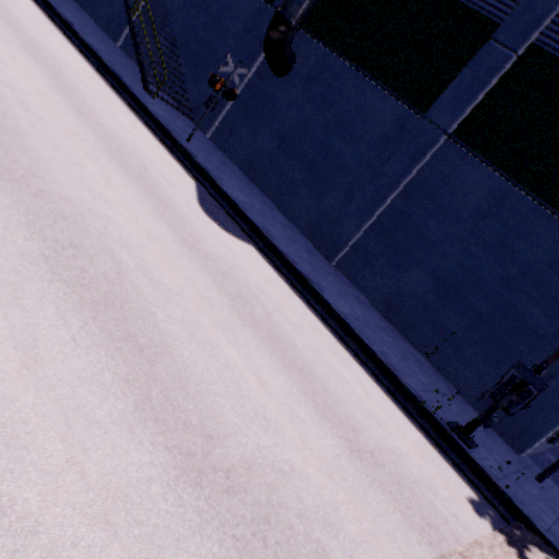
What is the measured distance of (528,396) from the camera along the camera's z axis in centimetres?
1164

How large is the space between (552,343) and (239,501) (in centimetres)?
1250

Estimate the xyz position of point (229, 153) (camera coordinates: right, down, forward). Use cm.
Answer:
(-205, -463, 2223)

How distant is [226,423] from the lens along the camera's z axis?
19.9 feet

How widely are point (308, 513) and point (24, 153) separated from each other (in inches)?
269

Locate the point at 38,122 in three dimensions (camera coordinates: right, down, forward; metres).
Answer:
(-4.48, -2.82, 10.35)

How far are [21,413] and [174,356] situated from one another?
104 inches

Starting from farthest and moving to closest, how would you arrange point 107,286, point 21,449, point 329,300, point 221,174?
point 221,174 → point 329,300 → point 107,286 → point 21,449

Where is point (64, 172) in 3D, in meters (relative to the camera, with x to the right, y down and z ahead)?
(-3.57, -1.70, 9.14)

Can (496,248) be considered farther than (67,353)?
Yes

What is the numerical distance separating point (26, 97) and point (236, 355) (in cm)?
719

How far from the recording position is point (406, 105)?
61.0ft

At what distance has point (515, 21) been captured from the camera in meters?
17.4

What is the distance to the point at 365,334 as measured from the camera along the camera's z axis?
1371 cm

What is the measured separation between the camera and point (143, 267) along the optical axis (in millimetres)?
8174

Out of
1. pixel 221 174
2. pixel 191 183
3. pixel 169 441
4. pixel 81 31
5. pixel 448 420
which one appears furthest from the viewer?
pixel 81 31

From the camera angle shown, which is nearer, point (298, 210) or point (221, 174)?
point (221, 174)

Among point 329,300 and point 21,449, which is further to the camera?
point 329,300

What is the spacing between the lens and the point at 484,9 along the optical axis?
18187 mm

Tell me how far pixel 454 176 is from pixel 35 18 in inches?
574

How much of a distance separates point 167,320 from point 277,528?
127 inches

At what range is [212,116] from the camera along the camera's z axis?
2281cm

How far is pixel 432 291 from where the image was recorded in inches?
670
